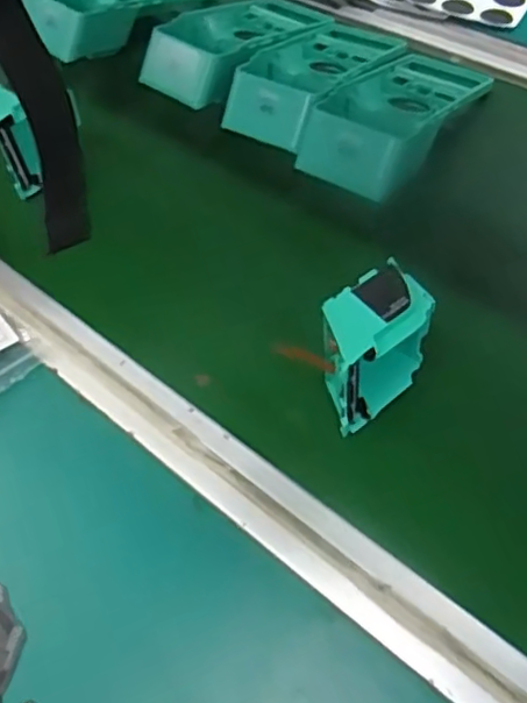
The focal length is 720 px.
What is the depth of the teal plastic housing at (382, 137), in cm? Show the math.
Edge pixels: (295, 167), (493, 81)
True size: about 16.9 cm
Apparent size = sqrt((493 - 295)^2 + (167 - 81)^2) = 216 px
Distance = focal length * true size / apparent size = 720 * 16.9 / 216 = 56.3 cm
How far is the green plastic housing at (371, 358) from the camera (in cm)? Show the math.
Edge pixels: (369, 270), (369, 423)
True size: about 8.7 cm
Apparent size = 423 - 270 = 153 px
Distance = focal length * true size / apparent size = 720 * 8.7 / 153 = 40.9 cm
